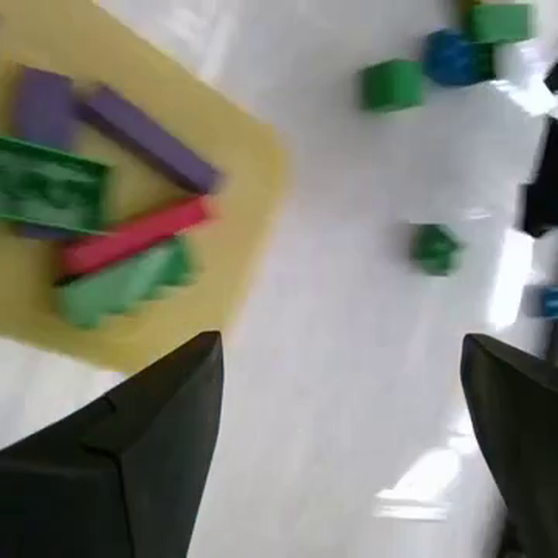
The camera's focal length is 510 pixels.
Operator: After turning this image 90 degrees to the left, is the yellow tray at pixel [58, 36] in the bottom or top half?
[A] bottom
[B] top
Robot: [A]
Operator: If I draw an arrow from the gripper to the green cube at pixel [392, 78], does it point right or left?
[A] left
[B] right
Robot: [B]
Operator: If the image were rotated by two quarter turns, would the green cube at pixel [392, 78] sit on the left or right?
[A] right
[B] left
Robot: [B]
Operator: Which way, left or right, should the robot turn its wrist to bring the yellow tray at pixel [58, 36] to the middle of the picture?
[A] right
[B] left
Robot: [B]
